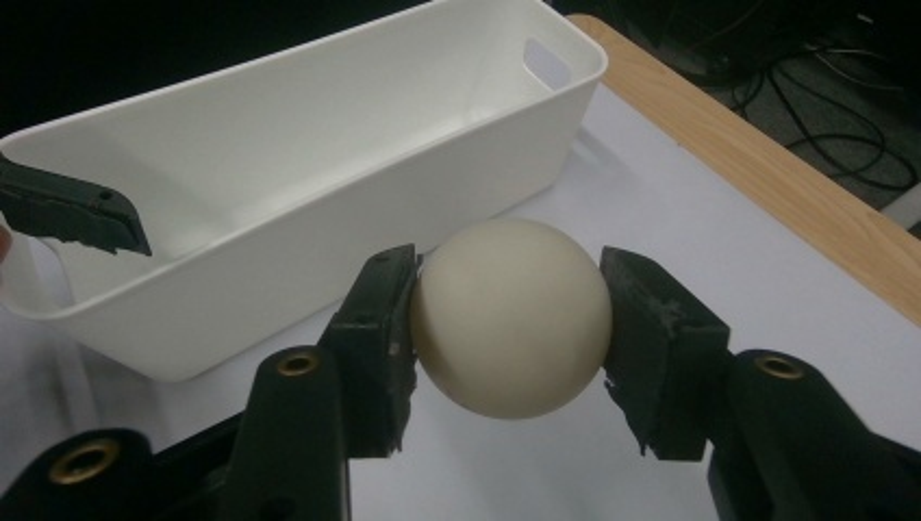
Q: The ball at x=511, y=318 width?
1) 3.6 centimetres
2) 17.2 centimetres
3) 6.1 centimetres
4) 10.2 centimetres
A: 1
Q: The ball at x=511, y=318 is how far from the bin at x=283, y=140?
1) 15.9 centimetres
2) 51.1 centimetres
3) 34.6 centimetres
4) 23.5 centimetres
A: 4
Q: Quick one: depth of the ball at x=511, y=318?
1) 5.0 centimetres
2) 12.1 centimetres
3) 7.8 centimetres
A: 3
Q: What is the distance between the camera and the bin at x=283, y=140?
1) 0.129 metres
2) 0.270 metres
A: 2
